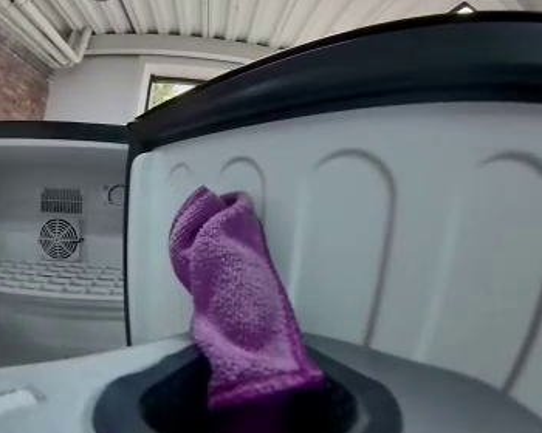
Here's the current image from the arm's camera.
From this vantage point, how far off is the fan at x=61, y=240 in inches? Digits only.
13.2

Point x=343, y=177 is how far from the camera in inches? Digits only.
3.5

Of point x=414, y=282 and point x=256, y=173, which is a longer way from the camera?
point x=256, y=173

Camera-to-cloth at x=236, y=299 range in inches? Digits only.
3.3

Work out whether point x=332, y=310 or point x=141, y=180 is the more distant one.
point x=141, y=180

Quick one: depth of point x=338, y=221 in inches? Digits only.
3.6

